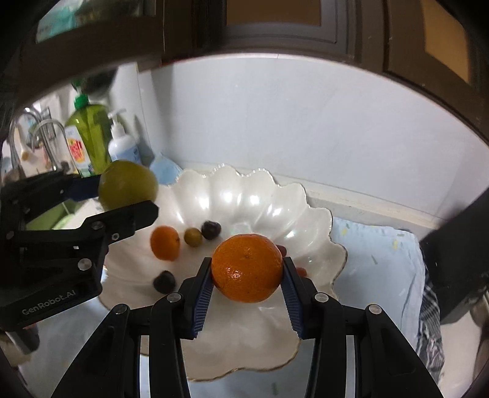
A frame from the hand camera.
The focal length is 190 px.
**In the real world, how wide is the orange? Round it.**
about 4 cm

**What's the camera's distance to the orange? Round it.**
about 10 cm

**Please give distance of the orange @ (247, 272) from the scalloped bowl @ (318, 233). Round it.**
about 15 cm

